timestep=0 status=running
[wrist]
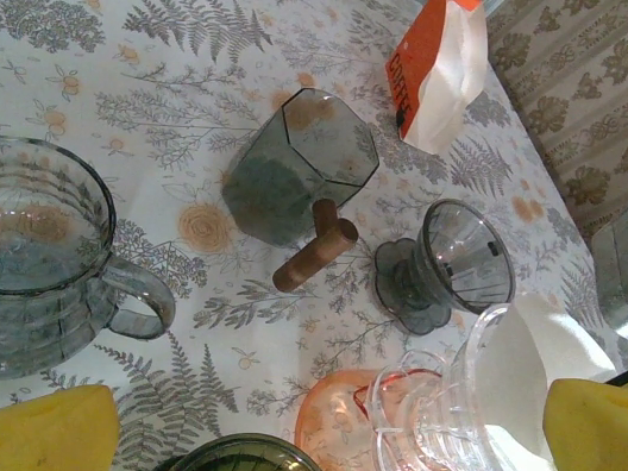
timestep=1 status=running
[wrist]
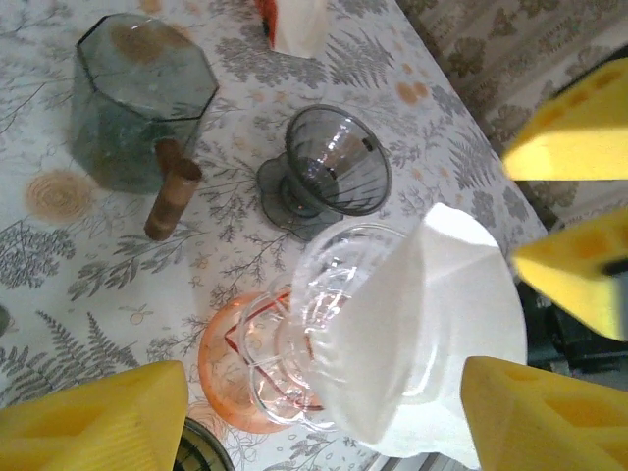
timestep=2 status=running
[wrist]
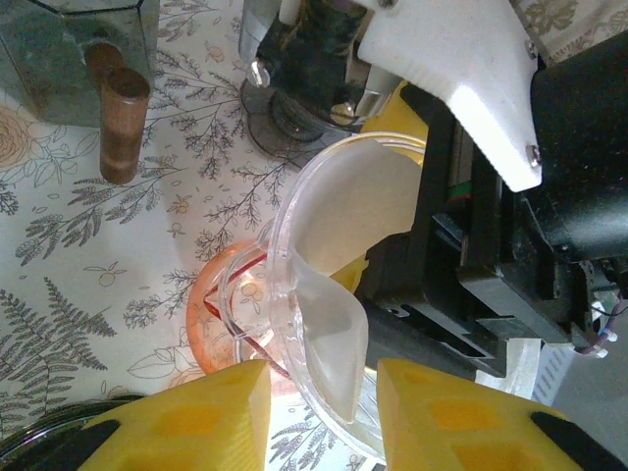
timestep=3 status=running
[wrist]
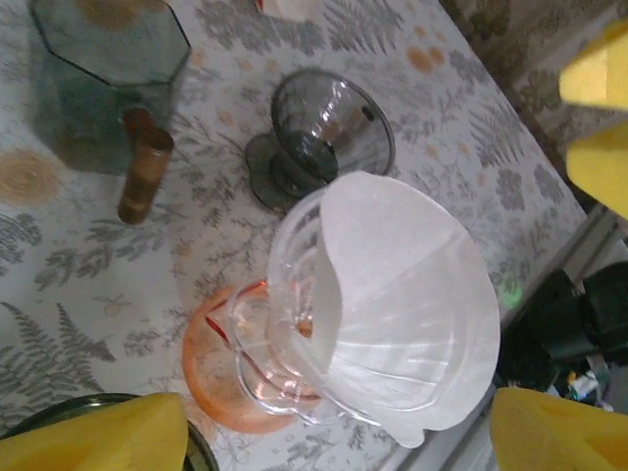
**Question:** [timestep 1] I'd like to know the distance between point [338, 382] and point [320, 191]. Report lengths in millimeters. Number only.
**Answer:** 261

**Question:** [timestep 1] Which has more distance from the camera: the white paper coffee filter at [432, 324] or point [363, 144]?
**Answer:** point [363, 144]

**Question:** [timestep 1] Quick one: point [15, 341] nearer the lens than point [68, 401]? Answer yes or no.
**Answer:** No

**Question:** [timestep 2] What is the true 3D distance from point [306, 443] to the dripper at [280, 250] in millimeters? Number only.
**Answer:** 202

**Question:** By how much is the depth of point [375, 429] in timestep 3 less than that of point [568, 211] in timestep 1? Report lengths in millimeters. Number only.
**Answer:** 321

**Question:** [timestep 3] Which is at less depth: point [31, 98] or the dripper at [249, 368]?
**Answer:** dripper at [249, 368]

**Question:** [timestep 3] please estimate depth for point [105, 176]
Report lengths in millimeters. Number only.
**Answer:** 319

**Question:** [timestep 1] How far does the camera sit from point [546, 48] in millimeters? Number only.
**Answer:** 585

